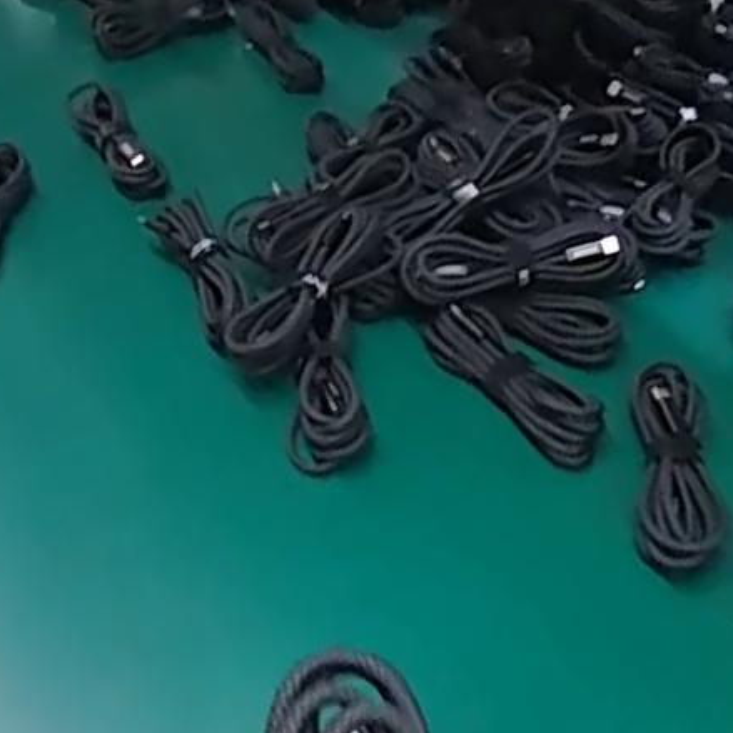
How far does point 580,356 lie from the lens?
1.716 ft

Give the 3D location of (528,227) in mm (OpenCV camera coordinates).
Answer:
(84, -72, 546)

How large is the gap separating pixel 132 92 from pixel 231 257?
0.920 feet

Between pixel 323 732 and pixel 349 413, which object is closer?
pixel 323 732

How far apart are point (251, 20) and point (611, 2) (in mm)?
275

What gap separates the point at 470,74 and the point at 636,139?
0.158m

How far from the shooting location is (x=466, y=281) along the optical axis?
52.9 cm

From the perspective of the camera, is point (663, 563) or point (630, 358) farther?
point (630, 358)

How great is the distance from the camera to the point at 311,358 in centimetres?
49.4

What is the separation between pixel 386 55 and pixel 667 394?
445mm

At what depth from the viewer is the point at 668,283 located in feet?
1.878

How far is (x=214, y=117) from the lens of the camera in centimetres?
78.6

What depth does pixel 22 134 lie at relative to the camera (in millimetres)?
654

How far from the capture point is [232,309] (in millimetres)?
509

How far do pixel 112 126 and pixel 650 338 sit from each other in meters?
0.355

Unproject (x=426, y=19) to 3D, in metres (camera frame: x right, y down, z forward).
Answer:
(0.047, -0.274, 0.824)

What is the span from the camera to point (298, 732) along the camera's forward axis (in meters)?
0.189

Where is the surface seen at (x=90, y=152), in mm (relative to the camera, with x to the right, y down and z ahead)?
(-171, -133, 657)

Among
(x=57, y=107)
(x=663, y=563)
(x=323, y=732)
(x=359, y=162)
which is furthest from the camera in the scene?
(x=57, y=107)

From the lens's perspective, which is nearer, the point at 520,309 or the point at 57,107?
the point at 520,309

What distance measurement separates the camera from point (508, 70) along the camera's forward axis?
699 mm

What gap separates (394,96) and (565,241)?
19.4 cm

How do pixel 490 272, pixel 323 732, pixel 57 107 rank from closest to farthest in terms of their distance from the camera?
pixel 323 732, pixel 490 272, pixel 57 107
